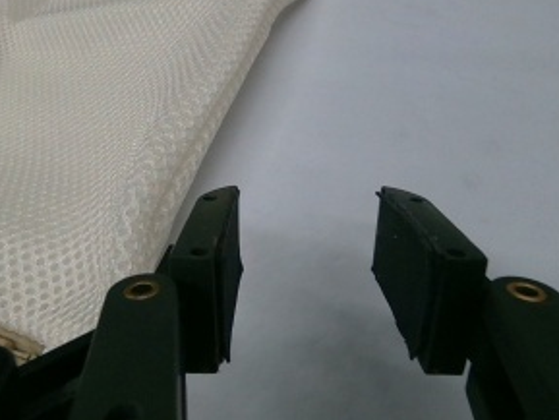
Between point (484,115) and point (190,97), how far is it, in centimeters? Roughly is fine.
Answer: Best guess: 12 centimeters.
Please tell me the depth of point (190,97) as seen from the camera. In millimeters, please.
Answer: I'd estimate 180 millimeters.
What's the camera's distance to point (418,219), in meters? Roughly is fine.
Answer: I'd estimate 0.08 meters.
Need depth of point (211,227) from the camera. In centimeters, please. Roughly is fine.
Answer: Around 8 centimeters.
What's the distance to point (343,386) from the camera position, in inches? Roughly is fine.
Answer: 5 inches.
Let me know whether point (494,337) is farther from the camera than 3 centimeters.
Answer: yes
